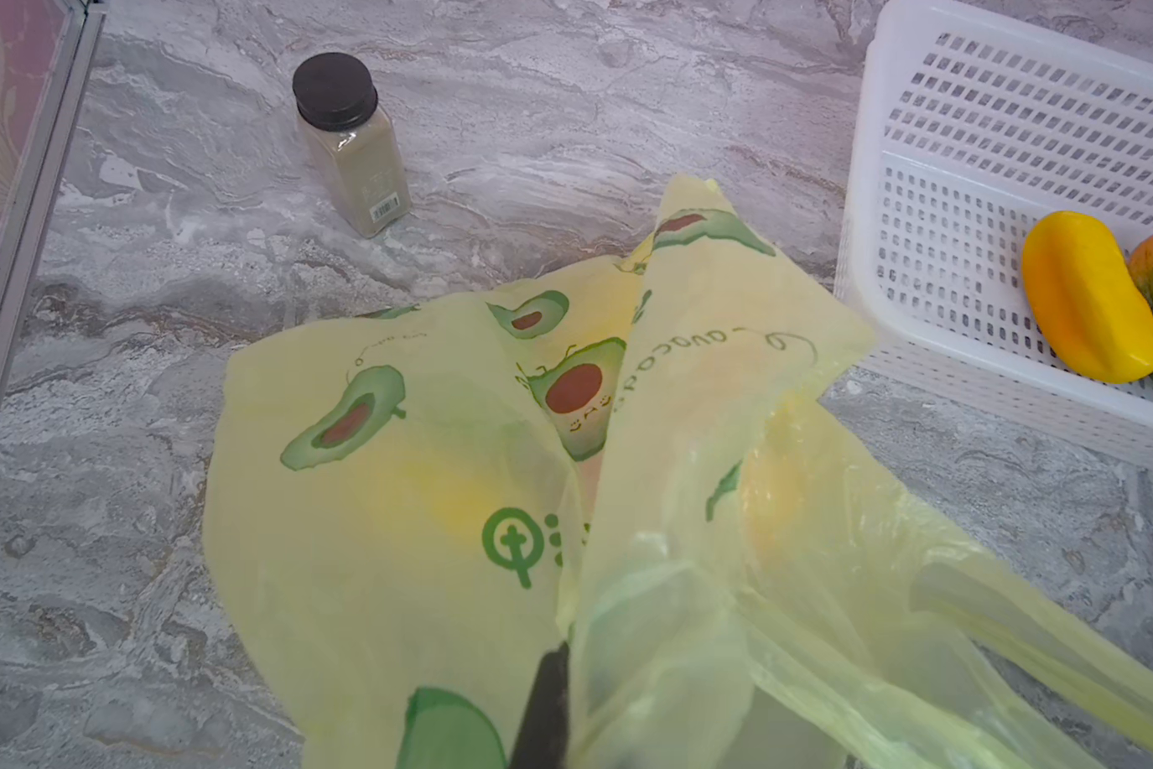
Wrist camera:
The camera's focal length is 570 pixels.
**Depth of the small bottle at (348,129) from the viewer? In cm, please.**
31.7 cm or so.

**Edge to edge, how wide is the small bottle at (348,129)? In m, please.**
0.049 m or so.

